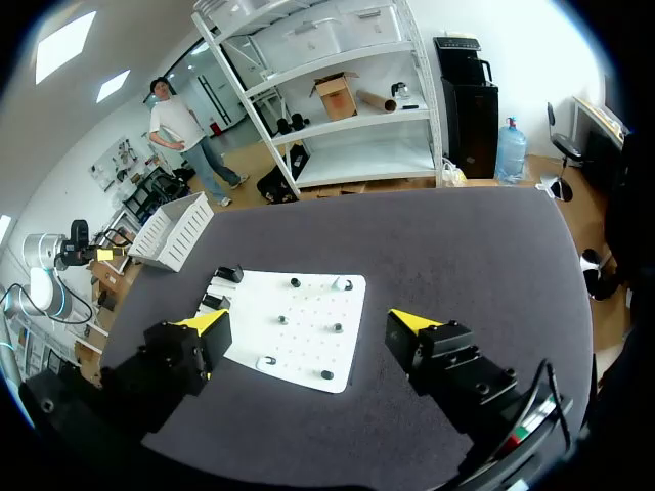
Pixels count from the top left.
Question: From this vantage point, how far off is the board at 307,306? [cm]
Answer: 29.1

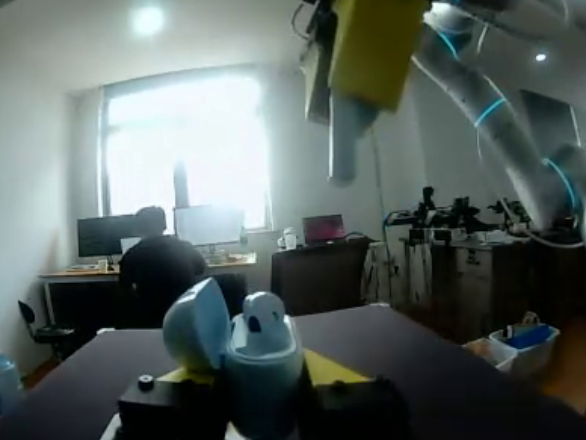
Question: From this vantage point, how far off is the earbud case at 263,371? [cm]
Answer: 8.7

